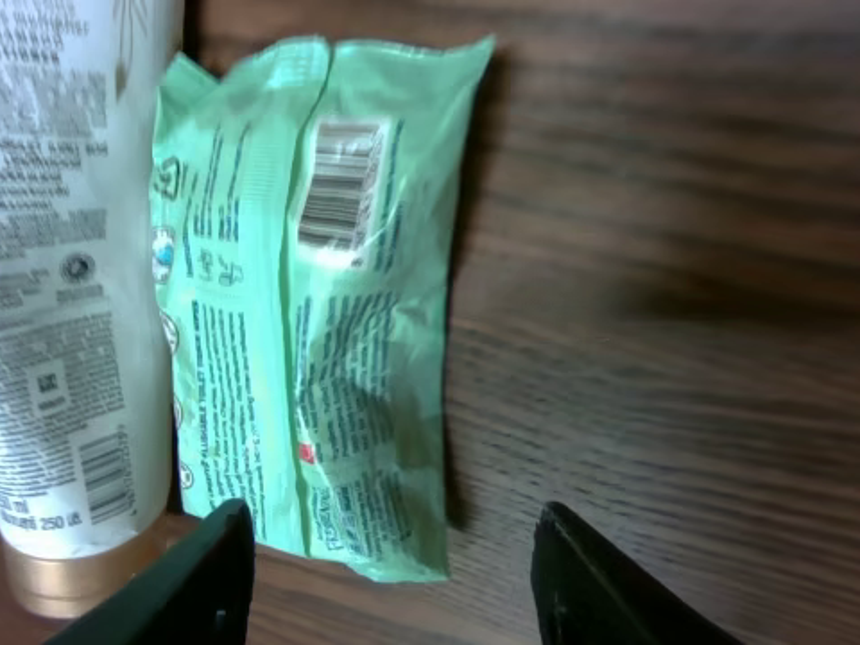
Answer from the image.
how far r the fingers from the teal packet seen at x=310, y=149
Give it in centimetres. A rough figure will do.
7 centimetres
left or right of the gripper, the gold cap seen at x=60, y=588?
Left
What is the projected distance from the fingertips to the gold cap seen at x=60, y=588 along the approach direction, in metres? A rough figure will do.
0.05 metres
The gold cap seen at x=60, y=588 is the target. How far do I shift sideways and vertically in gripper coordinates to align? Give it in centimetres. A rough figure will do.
Left 10 centimetres, down 7 centimetres
